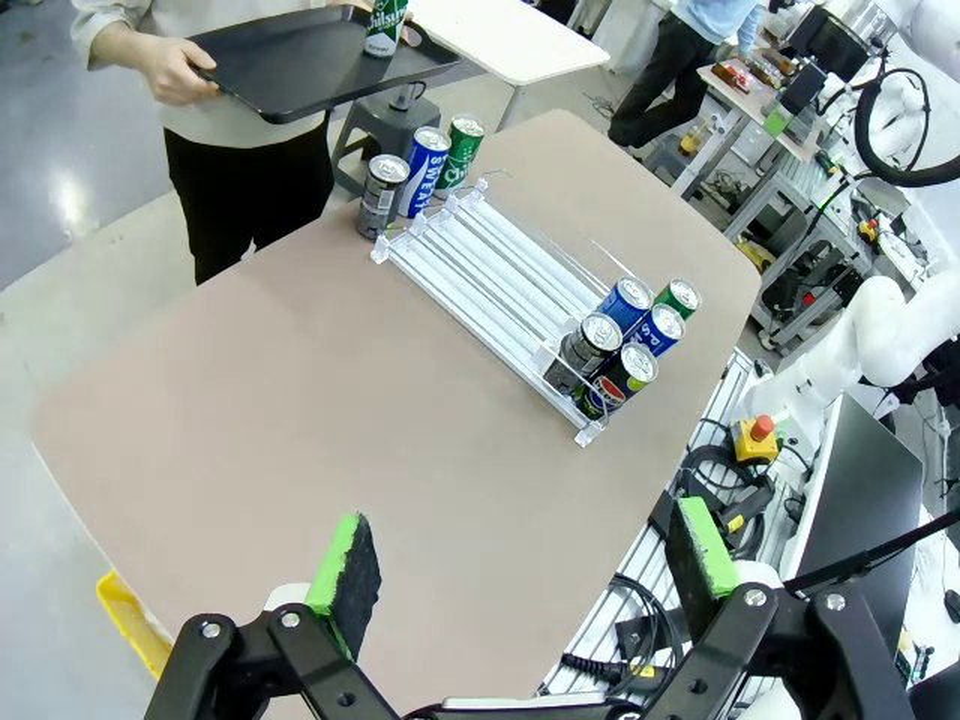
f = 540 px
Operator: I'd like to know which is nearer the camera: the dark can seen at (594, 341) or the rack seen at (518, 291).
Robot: dark can
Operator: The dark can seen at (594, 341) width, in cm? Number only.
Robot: 5.3
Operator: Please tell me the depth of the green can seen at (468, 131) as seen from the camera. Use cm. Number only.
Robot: 72.8
